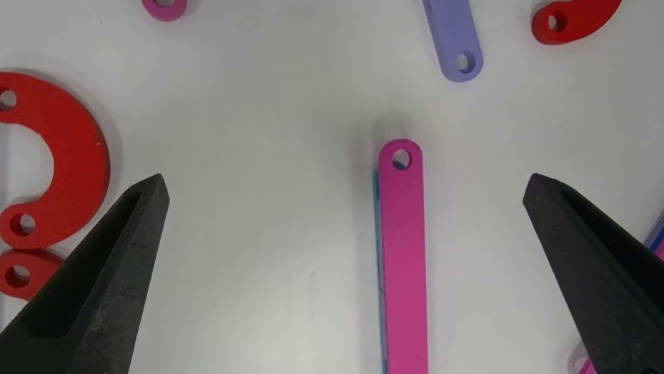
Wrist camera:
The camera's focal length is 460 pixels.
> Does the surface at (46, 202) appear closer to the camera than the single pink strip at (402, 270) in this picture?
yes
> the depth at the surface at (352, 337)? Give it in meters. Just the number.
0.227
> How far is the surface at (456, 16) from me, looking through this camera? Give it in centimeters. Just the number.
21.2
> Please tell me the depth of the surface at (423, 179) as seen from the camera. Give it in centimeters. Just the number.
22.8
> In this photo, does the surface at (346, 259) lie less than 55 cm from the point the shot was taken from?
yes
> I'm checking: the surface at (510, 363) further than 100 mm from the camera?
yes
